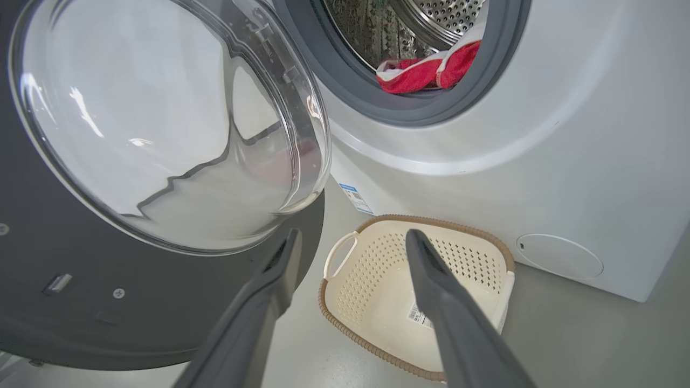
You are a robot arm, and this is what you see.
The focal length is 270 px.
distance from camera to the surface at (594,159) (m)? 0.240
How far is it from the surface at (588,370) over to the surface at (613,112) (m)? 0.350
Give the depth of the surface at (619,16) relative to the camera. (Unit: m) 0.168
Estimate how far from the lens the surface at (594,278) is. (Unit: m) 0.359
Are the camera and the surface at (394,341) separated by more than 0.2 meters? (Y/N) Y
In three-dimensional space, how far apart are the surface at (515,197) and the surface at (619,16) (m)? 0.219
